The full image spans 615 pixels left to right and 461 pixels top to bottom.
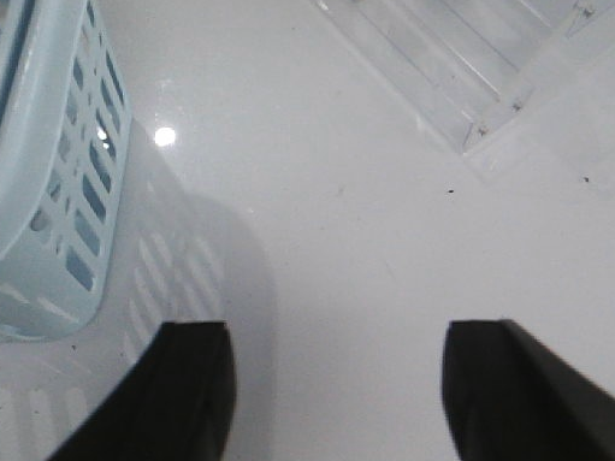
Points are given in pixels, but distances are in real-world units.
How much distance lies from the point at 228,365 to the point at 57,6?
5.91 inches

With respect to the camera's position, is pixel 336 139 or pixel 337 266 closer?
pixel 337 266

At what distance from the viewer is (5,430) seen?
1.070ft

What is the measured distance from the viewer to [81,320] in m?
0.324

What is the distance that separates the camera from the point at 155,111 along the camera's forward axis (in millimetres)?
397

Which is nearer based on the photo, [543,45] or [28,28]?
[28,28]

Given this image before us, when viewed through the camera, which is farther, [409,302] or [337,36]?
[337,36]

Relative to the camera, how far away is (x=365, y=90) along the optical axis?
0.402m

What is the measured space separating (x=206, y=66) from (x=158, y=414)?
354 millimetres

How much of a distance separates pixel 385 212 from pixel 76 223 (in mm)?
178

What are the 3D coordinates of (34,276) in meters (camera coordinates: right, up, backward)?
(-0.111, -0.018, -0.247)

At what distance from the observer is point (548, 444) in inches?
3.27

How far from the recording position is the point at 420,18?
1.393ft

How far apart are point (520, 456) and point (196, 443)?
0.148 feet

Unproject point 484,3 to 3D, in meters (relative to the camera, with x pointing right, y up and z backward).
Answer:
(0.130, 0.168, -0.429)

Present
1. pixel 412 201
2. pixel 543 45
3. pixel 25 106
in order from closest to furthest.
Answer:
1. pixel 25 106
2. pixel 412 201
3. pixel 543 45

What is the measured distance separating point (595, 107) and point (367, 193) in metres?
0.168

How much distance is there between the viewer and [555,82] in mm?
402

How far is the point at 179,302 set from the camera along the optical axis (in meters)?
0.349

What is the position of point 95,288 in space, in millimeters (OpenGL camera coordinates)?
(-114, -31, -325)

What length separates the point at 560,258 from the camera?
1.167 feet

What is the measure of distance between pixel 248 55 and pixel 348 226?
146mm

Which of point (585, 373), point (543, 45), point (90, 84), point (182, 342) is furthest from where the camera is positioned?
point (543, 45)
